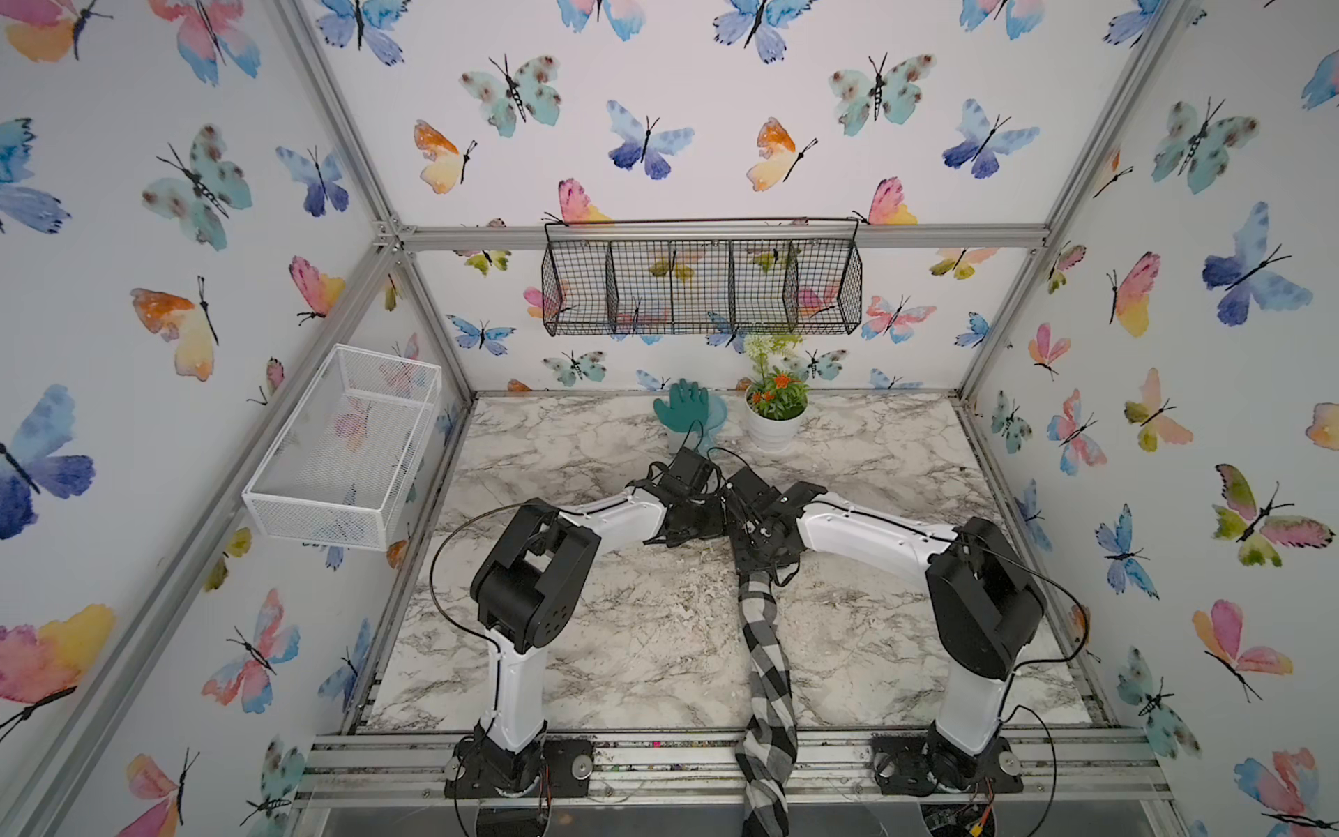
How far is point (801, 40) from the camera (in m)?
0.747
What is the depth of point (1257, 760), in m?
0.620
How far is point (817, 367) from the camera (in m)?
1.236
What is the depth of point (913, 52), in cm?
76.3
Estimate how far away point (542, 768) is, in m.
0.748
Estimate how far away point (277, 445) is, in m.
0.632
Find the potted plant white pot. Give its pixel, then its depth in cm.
(775, 406), 102.5 cm
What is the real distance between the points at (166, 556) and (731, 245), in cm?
87.2
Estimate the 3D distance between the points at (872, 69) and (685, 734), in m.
1.031
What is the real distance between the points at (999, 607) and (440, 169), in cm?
101.3
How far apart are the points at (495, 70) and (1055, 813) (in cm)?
131.0
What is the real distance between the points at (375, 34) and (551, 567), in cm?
79.1
